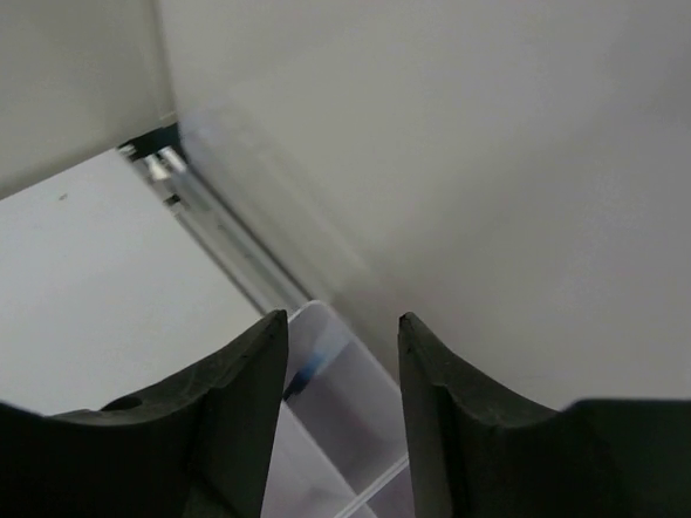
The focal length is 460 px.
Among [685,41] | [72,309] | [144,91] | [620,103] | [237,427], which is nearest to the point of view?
[237,427]

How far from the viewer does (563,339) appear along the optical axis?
222 mm

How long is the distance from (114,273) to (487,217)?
29.7 cm

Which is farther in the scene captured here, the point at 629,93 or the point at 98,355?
the point at 98,355

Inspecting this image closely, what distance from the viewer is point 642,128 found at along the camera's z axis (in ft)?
0.462

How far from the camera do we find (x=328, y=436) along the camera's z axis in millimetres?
299

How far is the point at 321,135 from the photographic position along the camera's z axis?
277 mm

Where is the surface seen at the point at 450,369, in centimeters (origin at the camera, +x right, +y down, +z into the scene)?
(2.2, 2.3, 9.5)

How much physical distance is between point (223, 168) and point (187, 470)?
1.269 ft

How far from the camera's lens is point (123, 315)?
0.357 m

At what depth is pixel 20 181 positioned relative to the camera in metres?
0.377

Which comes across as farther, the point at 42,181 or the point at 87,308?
the point at 42,181

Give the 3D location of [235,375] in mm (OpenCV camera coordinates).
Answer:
(-22, 24, 93)

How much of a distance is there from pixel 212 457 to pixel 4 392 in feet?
1.069

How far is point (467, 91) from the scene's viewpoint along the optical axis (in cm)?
18.1

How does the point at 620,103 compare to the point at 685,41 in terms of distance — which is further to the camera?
the point at 620,103

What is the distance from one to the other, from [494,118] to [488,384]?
126 mm

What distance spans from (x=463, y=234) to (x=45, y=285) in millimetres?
315

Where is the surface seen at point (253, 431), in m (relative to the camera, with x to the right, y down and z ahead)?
(-0.021, 0.039, 0.104)

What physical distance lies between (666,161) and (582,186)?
30 mm

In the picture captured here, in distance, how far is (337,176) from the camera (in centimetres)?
29.0

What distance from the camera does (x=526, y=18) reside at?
14.8cm

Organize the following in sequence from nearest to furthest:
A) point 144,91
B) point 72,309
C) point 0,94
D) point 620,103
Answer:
point 620,103, point 0,94, point 72,309, point 144,91
